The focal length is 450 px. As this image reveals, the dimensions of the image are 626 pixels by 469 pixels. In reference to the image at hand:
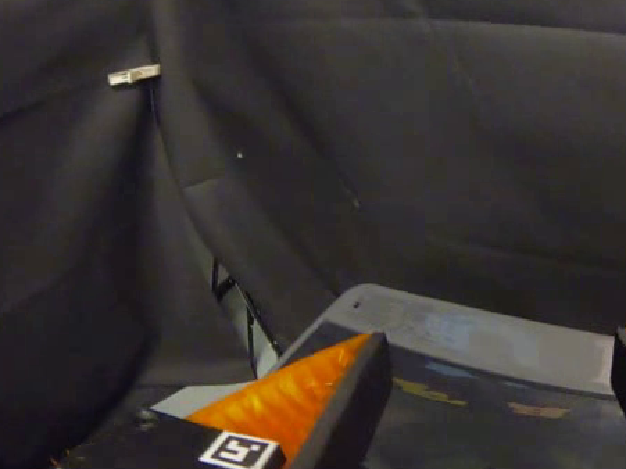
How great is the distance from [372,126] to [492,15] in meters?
0.235

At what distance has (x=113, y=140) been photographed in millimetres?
847

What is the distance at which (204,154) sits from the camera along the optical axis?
878mm

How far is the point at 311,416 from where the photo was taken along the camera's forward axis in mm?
110

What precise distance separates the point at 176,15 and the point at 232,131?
0.272 meters

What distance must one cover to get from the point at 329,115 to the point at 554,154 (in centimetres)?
31.8

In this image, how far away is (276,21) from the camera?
0.595 metres

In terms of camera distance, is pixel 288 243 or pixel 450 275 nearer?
pixel 450 275

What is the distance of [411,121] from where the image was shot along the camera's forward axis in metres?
0.547

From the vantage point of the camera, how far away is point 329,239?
785mm

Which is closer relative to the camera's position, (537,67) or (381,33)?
(537,67)

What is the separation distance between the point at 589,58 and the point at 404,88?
230 millimetres

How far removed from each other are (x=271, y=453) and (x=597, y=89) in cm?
47.7

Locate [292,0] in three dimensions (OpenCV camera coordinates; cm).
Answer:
(-5.6, -35.6, 55.7)

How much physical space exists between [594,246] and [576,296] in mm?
105

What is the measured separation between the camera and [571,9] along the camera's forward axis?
1.142 ft

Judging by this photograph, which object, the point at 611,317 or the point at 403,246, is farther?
the point at 403,246

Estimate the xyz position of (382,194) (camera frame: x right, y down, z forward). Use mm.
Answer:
(100, -65, 648)

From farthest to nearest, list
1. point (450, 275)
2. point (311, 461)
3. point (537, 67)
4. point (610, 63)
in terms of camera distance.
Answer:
point (450, 275) > point (537, 67) > point (610, 63) > point (311, 461)

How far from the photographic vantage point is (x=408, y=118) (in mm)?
548

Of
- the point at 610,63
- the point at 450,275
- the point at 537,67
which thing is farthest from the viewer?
the point at 450,275

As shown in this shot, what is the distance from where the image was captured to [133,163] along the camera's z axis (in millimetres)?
895

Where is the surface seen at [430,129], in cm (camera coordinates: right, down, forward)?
(14.4, -14.9, 53.7)
